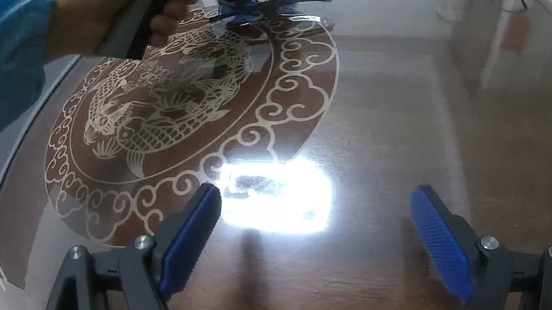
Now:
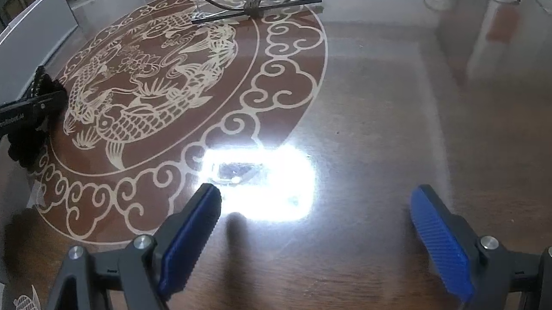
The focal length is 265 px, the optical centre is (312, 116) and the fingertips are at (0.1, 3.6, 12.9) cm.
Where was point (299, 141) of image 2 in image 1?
[312, 152]
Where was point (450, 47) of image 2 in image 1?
[463, 58]
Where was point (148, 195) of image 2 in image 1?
[168, 202]
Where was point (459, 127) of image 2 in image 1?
[470, 137]
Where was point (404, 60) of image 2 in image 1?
[416, 72]
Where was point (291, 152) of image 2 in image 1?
[304, 162]
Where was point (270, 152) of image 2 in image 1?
[284, 162]
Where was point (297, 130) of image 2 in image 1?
[310, 142]
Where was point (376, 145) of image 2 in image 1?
[386, 155]
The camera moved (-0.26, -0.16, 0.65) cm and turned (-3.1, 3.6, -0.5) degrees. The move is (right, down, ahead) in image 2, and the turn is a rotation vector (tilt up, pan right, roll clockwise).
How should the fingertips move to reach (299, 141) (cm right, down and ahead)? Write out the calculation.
Same point in image 1: (312, 152)
Lens distortion: small
With the camera's turn undone = (312, 152) rotated by (3.1, -3.6, 0.5) degrees = (295, 137)
Parallax in x = 295 - 299 = -4 px, too small to triangulate
Depth by eye: about 15.7 cm
Right of the camera = (x - centre x) * depth / focal length = (299 - 312) * 15.7 / 265 = -0.8 cm
Down from the camera = (y - centre y) * depth / focal length = (141 - 116) * 15.7 / 265 = 1.5 cm
Offset = (right, down, depth) - fingertips = (-0.8, 1.5, 15.7) - (0.1, 3.6, 12.9) = (-0.9, -2.1, 2.8) cm
Is that point where the fingertips would close? no
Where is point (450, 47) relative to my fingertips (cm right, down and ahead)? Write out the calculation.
Same point in image 1: (463, 58)
Lens distortion: too large to triangulate
Depth by eye: about 19.3 cm
Right of the camera: about 11.5 cm
Down from the camera: about -5.8 cm
Offset = (right, down, depth) - fingertips = (11.5, -5.8, 19.3) - (0.1, 3.6, 12.9) = (11.4, -9.4, 6.4) cm
Is that point where the fingertips would close? no
